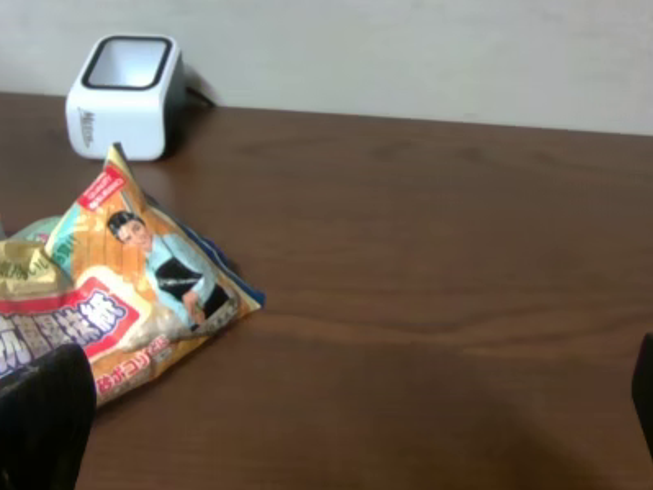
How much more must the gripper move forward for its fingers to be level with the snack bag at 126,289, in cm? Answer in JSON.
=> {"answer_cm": 16.2}
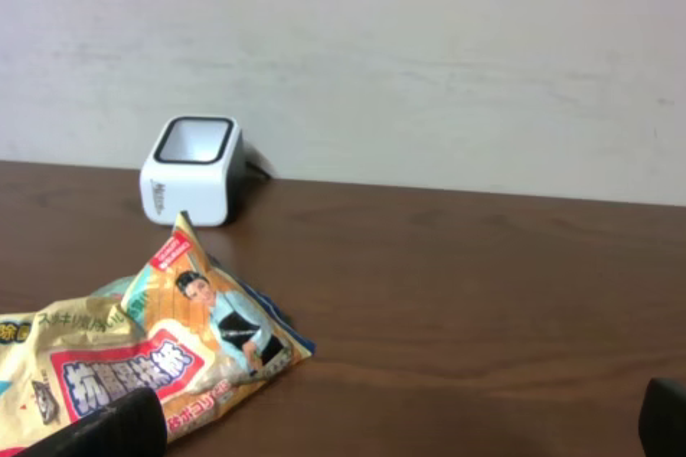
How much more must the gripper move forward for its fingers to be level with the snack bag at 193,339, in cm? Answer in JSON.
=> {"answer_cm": 16.2}
